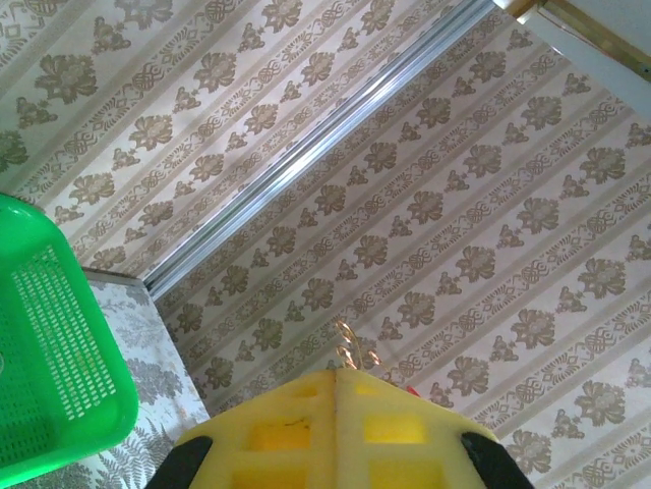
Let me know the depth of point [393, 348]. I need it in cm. Point [393, 348] sits about 72.5 centimeters away.
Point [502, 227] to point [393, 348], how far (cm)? It's about 29.4 centimeters.
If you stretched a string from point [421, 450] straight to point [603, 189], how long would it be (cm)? About 76.4 centimeters.
